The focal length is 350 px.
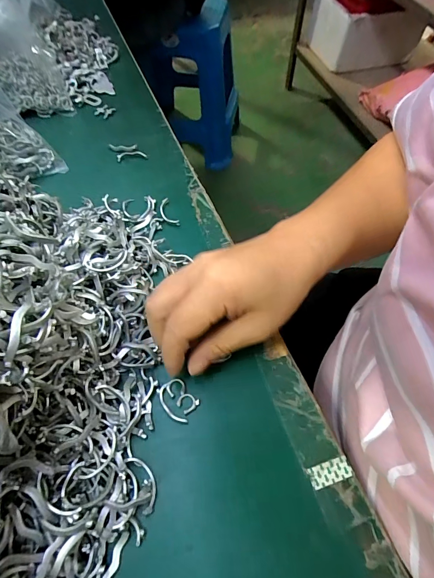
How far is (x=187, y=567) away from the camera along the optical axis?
0.660 feet

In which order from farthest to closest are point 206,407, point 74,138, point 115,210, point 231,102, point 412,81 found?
1. point 231,102
2. point 412,81
3. point 74,138
4. point 115,210
5. point 206,407

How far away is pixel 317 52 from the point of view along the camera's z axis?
129.7 cm

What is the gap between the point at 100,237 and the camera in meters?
0.285

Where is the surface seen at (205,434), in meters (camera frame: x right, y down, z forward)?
(-0.008, 0.101, 0.242)

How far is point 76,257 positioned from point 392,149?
0.268 meters

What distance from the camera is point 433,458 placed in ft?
0.587

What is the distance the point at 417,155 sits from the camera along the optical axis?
0.784ft

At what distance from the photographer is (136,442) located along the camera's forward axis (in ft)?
0.769

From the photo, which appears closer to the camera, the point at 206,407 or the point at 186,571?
the point at 186,571

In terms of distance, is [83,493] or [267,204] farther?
[267,204]

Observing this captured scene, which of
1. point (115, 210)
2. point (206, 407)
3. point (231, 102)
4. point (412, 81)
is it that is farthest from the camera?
point (231, 102)

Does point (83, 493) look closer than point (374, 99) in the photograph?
Yes

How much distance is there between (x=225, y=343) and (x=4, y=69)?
43.9 cm

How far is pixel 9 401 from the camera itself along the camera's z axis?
17.8 centimetres

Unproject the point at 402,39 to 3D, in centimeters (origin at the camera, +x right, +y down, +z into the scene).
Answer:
(64.9, -87.5, 121.9)

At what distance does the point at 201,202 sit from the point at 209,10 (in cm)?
107.4

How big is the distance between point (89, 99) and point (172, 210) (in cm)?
22.7

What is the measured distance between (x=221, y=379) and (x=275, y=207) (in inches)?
49.76

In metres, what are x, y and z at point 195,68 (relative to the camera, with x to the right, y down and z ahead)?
(-0.092, -0.943, 1.490)

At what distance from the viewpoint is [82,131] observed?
42.6 cm

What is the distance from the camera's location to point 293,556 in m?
0.204

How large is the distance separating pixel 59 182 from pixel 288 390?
0.318 metres
